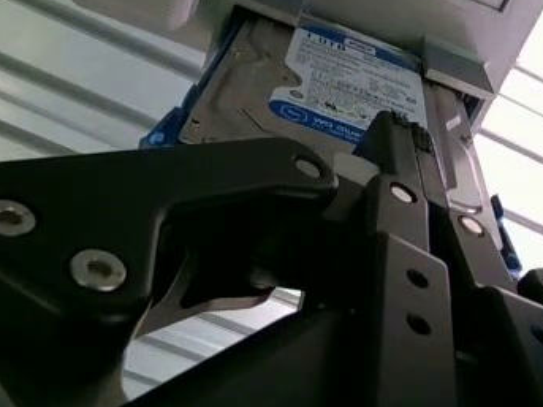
**Question:** Tell me the distance from the viewpoint to the surface at (2, 254).
**Answer:** 7.5 cm

**Question:** Need depth of the surface at (155, 53) from the camera.
**Answer:** 33.1 cm

**Question:** What's the camera's distance to the surface at (273, 403)?
**Answer:** 7.3 cm

